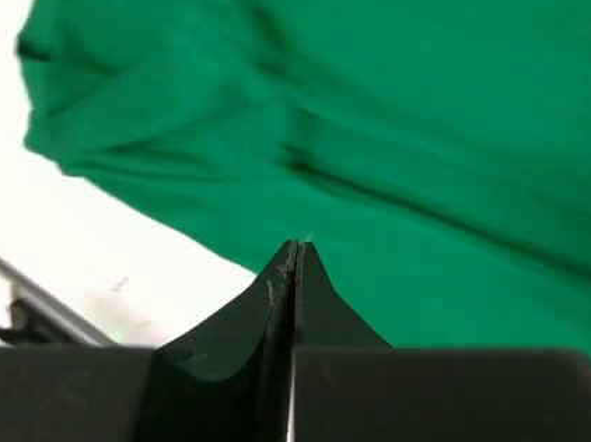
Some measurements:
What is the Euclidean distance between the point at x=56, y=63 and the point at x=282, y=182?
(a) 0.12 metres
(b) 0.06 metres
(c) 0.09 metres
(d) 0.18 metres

(d)

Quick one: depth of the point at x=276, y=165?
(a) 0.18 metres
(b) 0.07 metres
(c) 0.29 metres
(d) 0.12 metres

(c)

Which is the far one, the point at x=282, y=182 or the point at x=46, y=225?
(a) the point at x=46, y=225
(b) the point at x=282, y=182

(a)

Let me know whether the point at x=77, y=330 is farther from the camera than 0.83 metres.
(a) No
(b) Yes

(a)

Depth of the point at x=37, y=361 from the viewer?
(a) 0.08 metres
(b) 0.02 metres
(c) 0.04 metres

(c)

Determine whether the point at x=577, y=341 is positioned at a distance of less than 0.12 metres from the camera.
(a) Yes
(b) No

(b)

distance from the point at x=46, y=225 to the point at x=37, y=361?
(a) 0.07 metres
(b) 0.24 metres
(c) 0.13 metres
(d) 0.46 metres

(d)

